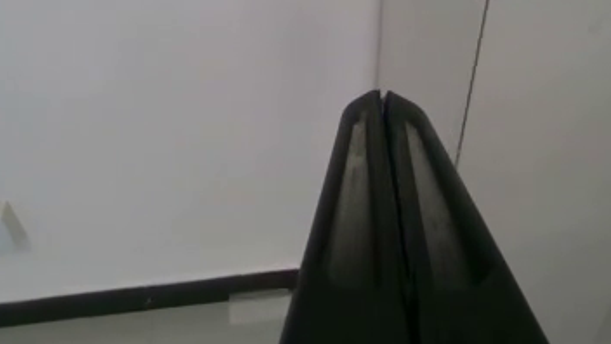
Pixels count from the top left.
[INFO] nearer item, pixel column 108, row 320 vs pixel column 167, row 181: Pixel column 167, row 181
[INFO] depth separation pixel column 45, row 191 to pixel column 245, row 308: 219 millimetres
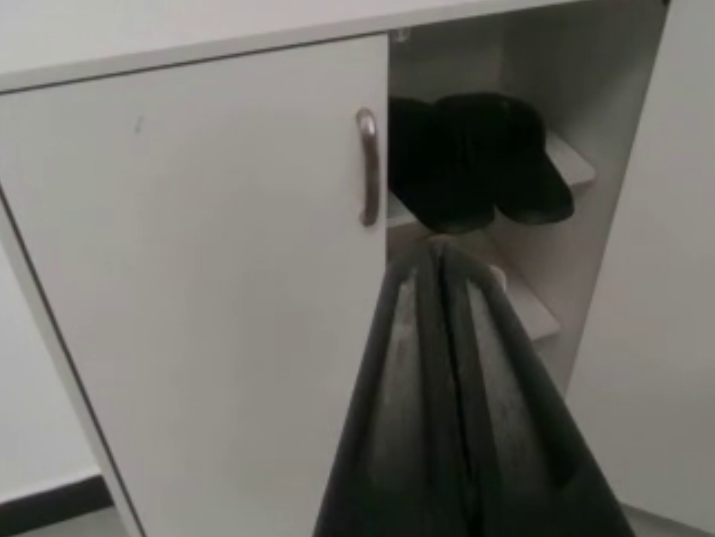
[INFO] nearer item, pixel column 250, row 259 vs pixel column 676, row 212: Pixel column 250, row 259
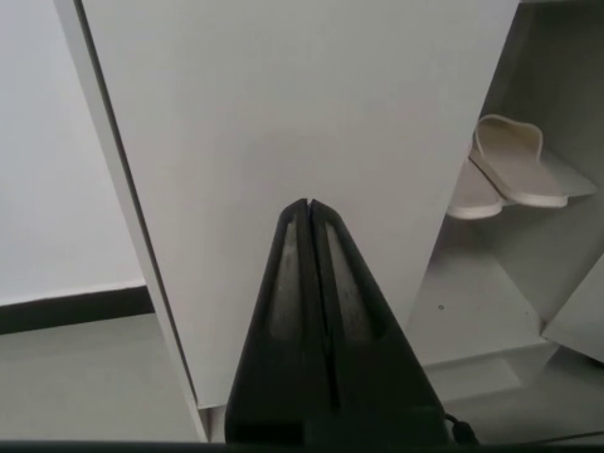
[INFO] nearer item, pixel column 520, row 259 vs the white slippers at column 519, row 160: The white slippers at column 519, row 160
